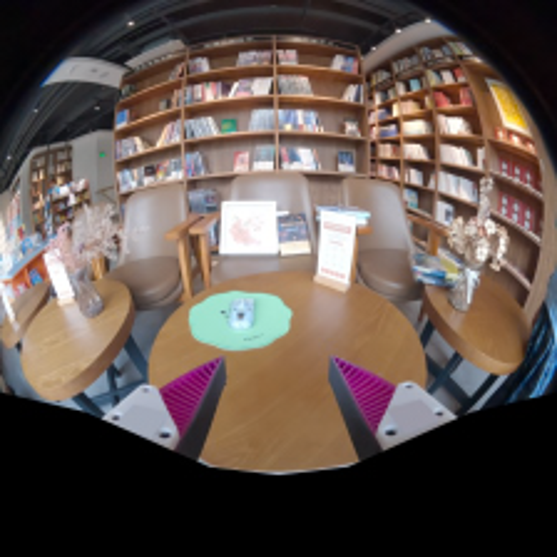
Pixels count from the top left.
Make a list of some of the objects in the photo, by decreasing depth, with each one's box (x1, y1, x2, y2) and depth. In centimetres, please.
1. book: [234, 152, 249, 172], 195.5 cm
2. book: [221, 119, 236, 134], 167.2 cm
3. brown leather chair: [191, 172, 318, 286], 115.2 cm
4. brown leather chair: [343, 179, 423, 301], 110.6 cm
5. book: [278, 214, 311, 256], 110.5 cm
6. framed picture: [219, 201, 278, 254], 110.0 cm
7. brown leather chair: [104, 184, 201, 311], 100.9 cm
8. white sign stand: [313, 211, 356, 293], 56.4 cm
9. light blue toy camera: [229, 298, 254, 331], 52.6 cm
10. green placemat: [189, 291, 293, 351], 49.6 cm
11. round wooden side table: [149, 271, 428, 472], 30.8 cm

